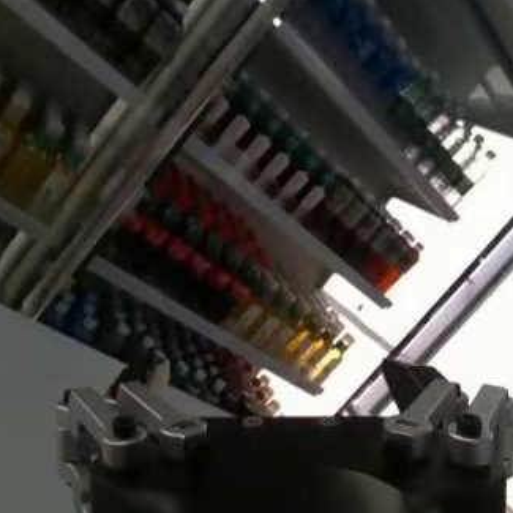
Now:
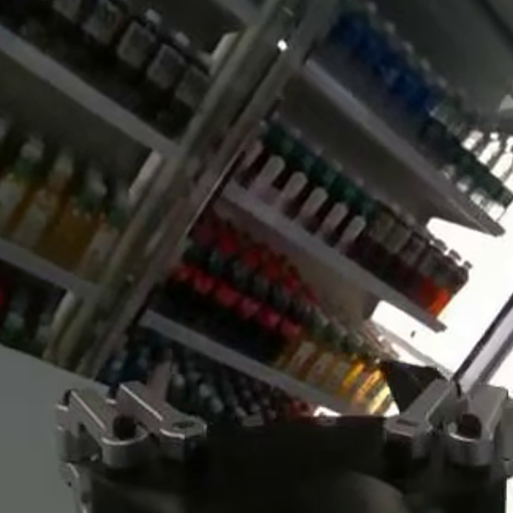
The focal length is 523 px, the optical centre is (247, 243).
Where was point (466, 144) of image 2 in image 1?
[432, 128]
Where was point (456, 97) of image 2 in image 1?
[428, 79]
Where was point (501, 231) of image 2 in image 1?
[455, 217]
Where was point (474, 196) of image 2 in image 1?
[433, 180]
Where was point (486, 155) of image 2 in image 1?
[450, 141]
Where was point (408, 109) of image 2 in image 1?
[378, 85]
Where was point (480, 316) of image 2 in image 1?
[425, 297]
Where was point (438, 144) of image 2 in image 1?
[404, 124]
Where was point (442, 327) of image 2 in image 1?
[388, 303]
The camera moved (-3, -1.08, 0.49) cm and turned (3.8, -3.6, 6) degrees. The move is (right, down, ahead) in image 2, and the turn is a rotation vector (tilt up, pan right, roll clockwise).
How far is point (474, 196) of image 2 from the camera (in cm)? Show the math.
Same point in image 1: (433, 180)
Lens distortion: small
Without the rotation = (433, 180) rotated by (-3.8, 3.6, -6) degrees = (463, 193)
Parallax in x = 463 - 474 = -11 px
Pixels from centre = 463 - 247 = 216 px
Depth = (focal length * move right - pixels from centre * move ahead) / parallax = (523 * (-3) - 216 * 0.49) / (-11) = (-1569 - 105.84) / (-11) = -1674.84 / (-11) = 152.3 cm
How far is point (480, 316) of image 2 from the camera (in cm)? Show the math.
Same point in image 1: (425, 297)
Lens distortion: small
Without the rotation = (425, 297) rotated by (-3.8, 3.6, -6) degrees = (471, 313)
Parallax in x = 471 - 480 = -9 px, too small to triangulate
Depth ≈ 227.8 cm
